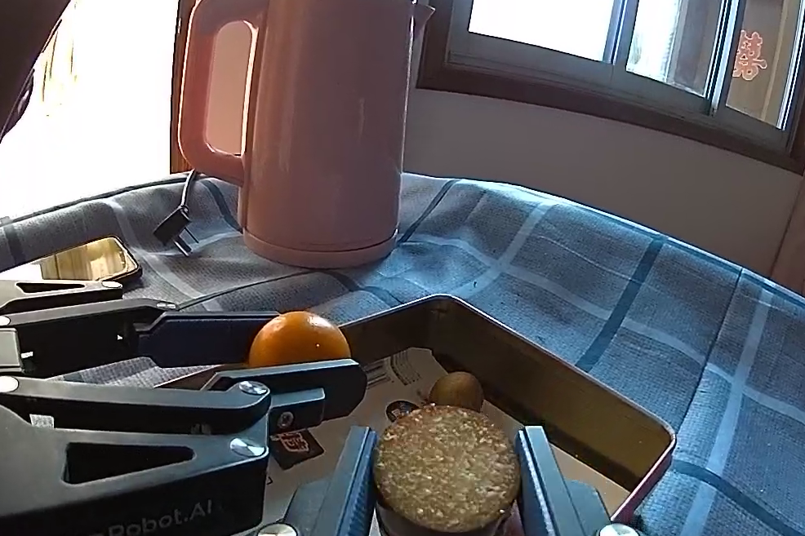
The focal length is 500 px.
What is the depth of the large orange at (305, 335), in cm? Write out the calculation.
True size ≈ 3.0 cm
Endpoints: (253, 341), (341, 332)
Size in pixels = √((341 − 253)² + (341 − 332)²) = 88 px
Distance from the camera = focal length × true size / size in pixels = 500 × 3.0 / 88 = 17.0 cm
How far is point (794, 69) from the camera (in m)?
1.597
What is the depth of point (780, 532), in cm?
20.2
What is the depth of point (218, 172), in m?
0.376
